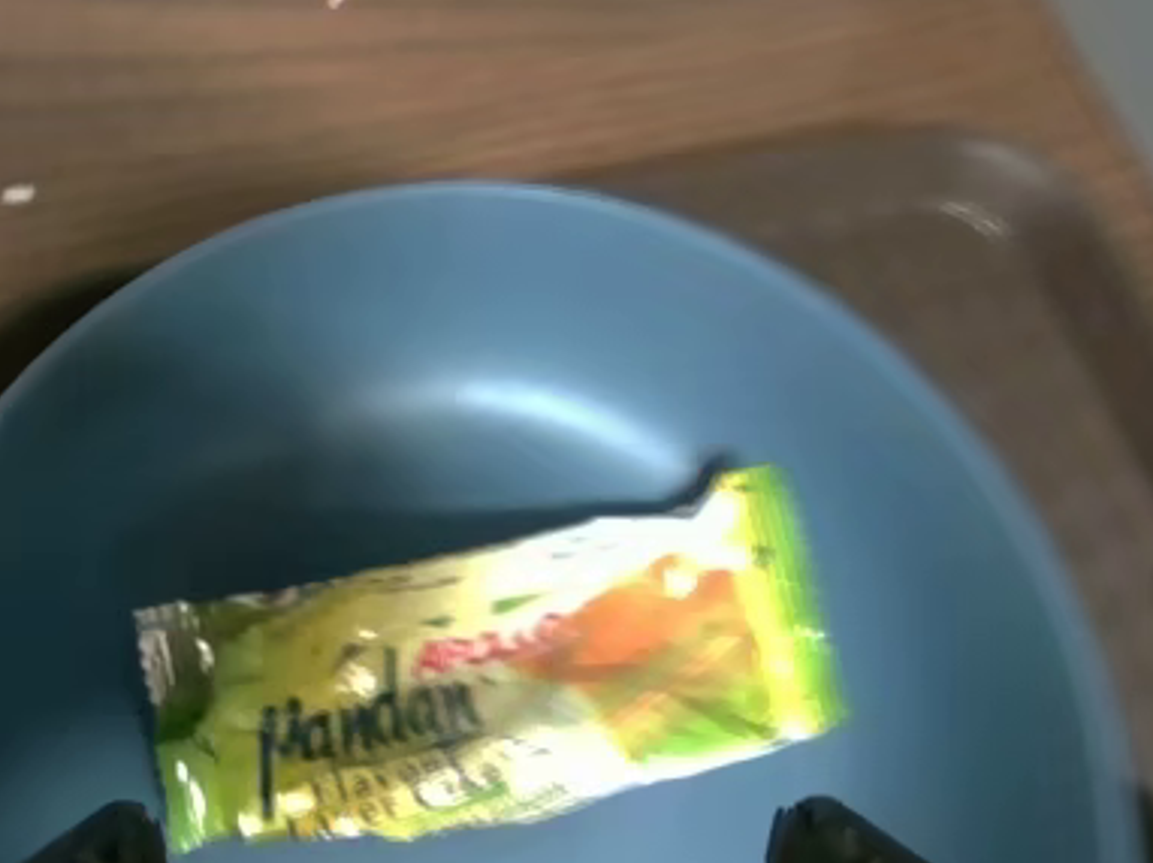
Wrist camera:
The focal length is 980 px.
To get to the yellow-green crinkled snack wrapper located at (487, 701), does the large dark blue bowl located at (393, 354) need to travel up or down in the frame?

down

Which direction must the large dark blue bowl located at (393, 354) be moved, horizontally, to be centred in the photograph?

right

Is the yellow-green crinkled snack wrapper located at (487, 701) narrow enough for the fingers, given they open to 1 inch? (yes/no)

No.

